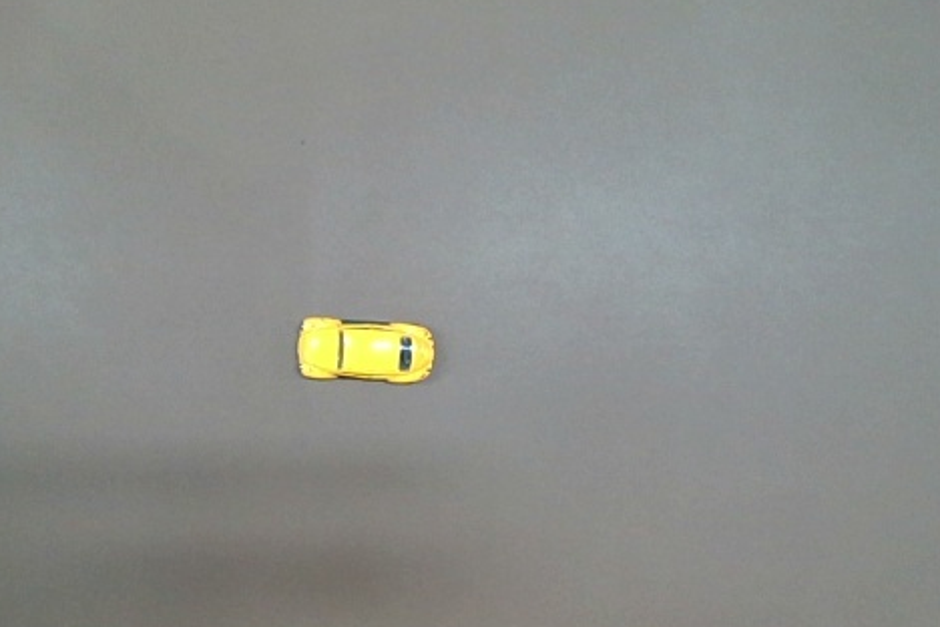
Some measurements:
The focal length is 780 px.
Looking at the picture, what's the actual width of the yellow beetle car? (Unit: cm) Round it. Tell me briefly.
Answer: Somewhere near 4 cm.
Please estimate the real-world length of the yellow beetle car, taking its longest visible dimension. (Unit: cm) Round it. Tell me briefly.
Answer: Looks like 11 cm.
